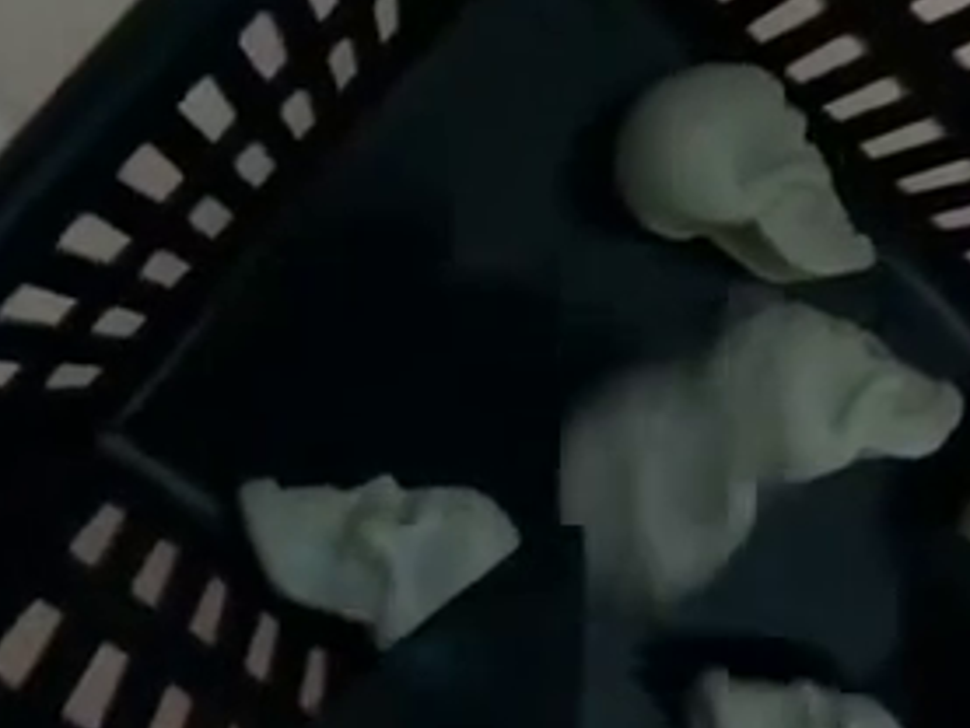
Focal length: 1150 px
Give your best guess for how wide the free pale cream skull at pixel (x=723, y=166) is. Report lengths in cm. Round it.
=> I'd put it at 2 cm.
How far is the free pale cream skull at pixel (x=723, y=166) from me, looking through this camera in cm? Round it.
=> It's about 13 cm away.
